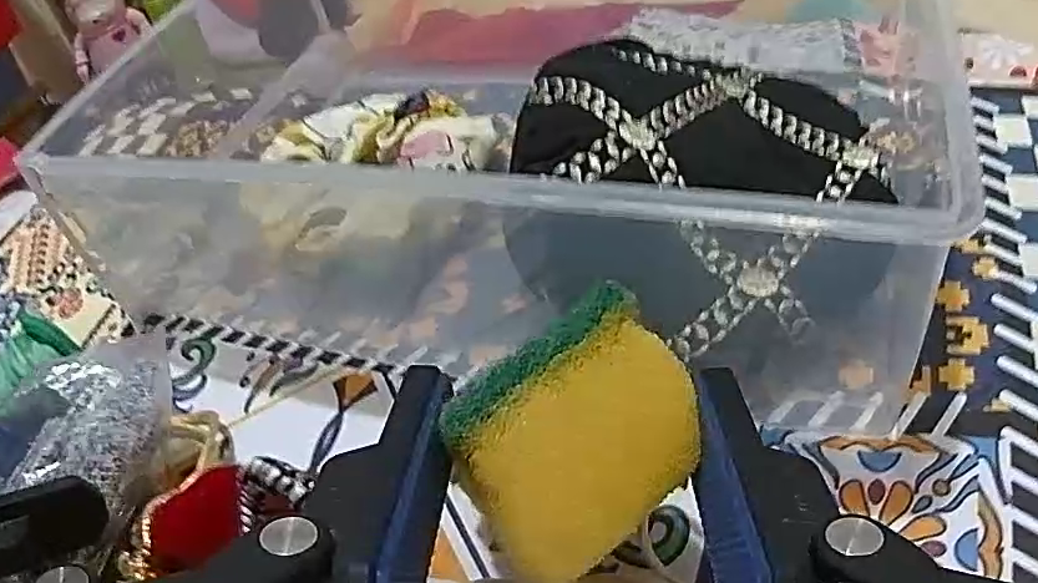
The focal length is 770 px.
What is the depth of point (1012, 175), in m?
0.212
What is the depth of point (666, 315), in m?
0.148
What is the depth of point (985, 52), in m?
0.328
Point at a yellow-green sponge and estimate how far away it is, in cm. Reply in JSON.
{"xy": [573, 434], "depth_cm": 10.4}
